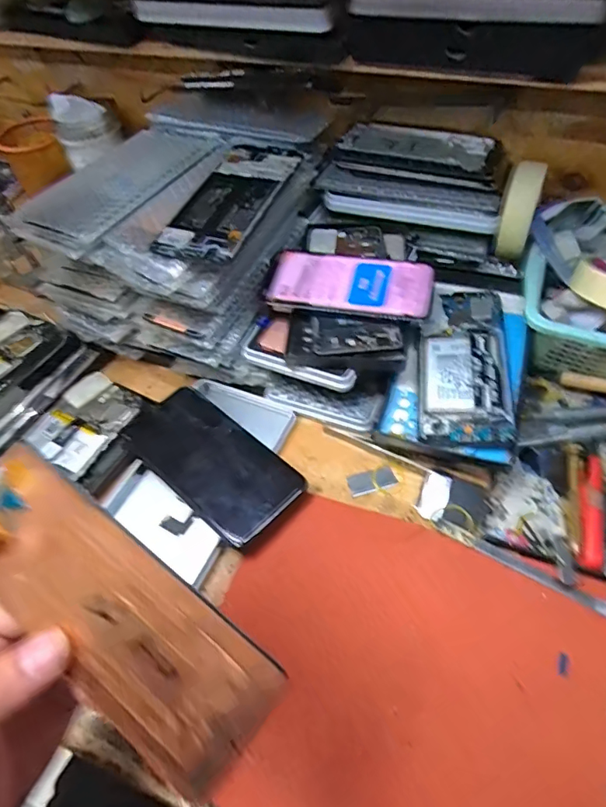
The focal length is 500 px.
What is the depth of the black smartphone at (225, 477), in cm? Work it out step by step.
Edges: (143, 404), (271, 523)
Actual size across the line of sight ~ 14.4 cm
Size in the image = sqrt((271 - 143)**2 + (523 - 404)**2) = 175 px
Distance from the camera = focal length * actual size / size in the image = 500 * 14.4 / 175 = 41.1 cm
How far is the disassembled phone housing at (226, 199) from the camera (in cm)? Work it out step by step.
Edges: (152, 249), (300, 157)
Actual size across the line of sight ~ 14.6 cm
Size in the image = sqrt((300 - 152)**2 + (249 - 157)**2) = 174 px
Distance from the camera = focal length * actual size / size in the image = 500 * 14.6 / 174 = 42.0 cm
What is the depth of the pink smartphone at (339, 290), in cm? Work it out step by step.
Edges: (271, 277), (432, 294)
Actual size across the line of sight ~ 14.3 cm
Size in the image = sqrt((432 - 271)**2 + (294 - 277)**2) = 162 px
Distance from the camera = focal length * actual size / size in the image = 500 * 14.3 / 162 = 44.1 cm
